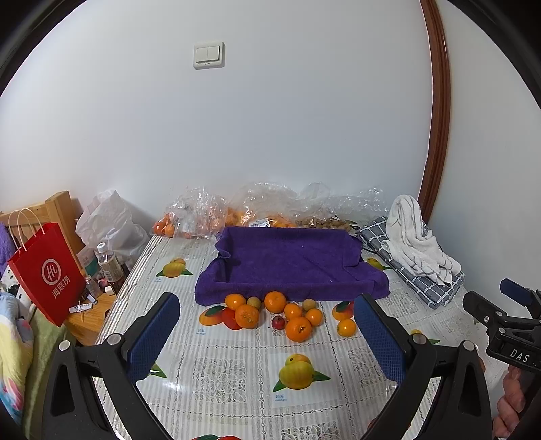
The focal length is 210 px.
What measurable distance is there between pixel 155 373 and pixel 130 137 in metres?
0.66

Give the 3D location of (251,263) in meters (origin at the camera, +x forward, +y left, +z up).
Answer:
(0.470, 0.035, -0.066)

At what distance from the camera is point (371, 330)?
0.09m

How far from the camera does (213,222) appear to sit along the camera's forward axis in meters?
0.55

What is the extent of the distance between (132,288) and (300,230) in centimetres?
44.2

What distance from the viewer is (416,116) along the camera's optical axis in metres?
0.50

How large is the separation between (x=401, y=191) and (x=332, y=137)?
347mm

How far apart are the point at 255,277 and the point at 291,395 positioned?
9.96 inches

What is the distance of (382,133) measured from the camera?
1.793ft

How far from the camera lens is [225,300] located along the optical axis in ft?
1.19

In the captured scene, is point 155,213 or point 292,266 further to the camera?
point 155,213

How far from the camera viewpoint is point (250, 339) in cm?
31.4

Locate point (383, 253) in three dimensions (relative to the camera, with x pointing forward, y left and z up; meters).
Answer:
(0.479, -0.302, -0.048)

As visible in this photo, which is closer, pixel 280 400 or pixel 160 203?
pixel 280 400

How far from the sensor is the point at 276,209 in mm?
598

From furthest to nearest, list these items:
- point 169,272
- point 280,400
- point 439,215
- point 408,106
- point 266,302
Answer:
point 439,215
point 408,106
point 169,272
point 266,302
point 280,400

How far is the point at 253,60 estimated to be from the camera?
433 mm

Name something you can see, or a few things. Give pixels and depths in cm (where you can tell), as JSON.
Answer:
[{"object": "cloth-lined tray", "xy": [290, 264], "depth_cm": 47.4}, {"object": "table", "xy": [236, 399], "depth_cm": 22.1}, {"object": "paper bag", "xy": [47, 270]}]
